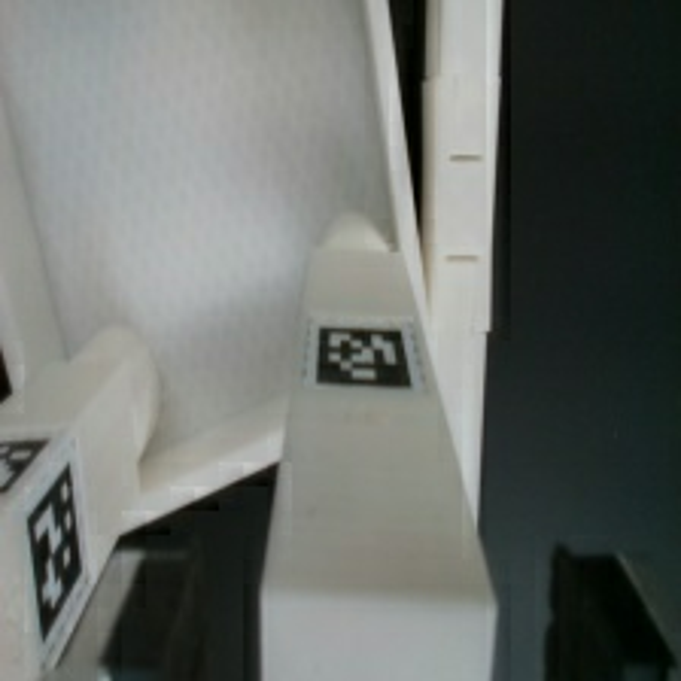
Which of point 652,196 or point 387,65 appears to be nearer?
point 387,65

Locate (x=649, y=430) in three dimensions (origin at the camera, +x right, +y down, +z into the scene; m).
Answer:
(0.138, 0.024, 0.219)

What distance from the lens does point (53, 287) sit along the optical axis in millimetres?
204

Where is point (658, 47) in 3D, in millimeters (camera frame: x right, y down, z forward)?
(127, -66, 195)

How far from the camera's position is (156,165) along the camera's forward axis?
0.196 m

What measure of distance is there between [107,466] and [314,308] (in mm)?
92

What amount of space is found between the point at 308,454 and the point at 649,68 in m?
0.186

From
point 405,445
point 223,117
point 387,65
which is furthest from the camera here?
point 223,117

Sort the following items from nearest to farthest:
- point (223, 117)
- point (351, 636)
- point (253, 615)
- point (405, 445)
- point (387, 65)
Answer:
point (351, 636), point (405, 445), point (387, 65), point (223, 117), point (253, 615)

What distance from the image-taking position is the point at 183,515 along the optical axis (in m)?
0.220

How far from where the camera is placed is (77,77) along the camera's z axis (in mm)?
190

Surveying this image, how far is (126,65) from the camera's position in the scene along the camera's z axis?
19.0 centimetres

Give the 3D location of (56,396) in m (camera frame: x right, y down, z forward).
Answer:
(-0.099, 0.012, 0.165)

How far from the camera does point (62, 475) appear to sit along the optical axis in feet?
0.477

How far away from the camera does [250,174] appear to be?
197 millimetres

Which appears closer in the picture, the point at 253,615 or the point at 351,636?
the point at 351,636

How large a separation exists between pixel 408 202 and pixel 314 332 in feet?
0.223

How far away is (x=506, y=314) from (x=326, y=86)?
95 mm

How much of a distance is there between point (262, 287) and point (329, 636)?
0.486 feet

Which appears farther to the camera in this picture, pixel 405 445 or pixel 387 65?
pixel 387 65

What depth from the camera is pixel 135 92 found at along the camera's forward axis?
192 millimetres

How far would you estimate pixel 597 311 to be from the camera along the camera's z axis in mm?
210

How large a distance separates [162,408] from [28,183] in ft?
0.242
